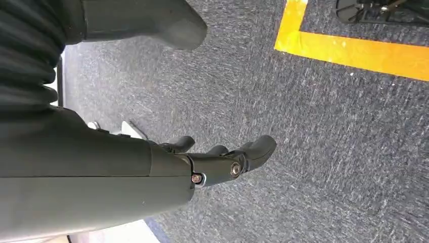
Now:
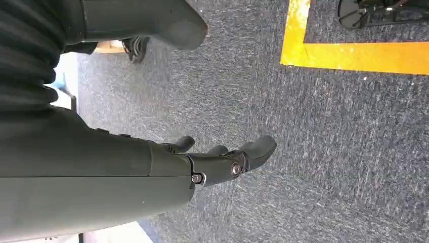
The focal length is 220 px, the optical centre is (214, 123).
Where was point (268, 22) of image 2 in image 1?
[268, 4]
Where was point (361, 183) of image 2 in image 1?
[333, 171]
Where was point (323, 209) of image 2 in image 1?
[296, 191]
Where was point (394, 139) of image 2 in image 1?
[368, 134]
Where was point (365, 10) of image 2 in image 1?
[362, 5]
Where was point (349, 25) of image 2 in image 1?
[345, 19]
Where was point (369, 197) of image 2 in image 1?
[337, 184]
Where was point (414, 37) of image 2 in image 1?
[402, 39]
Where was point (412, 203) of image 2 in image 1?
[373, 193]
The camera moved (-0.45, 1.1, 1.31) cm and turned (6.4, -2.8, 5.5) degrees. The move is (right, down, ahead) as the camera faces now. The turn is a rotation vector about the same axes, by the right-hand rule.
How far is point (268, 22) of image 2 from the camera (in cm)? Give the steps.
Match in image 1: (268, 4)
Lens distortion: small
Without the rotation = (268, 4) rotated by (-6.4, 2.8, -5.5) degrees = (266, 28)
Disparity in y = 28 − 22 = 6 px, too small to triangulate
Estimated depth ≈ 62.6 cm
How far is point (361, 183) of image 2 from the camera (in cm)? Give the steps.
Match in image 1: (333, 171)
Lens distortion: small
Without the rotation = (333, 171) rotated by (-6.4, 2.8, -5.5) degrees = (357, 186)
Disparity in x = 357 − 361 = -4 px, too small to triangulate
Estimated depth ≈ 50.6 cm
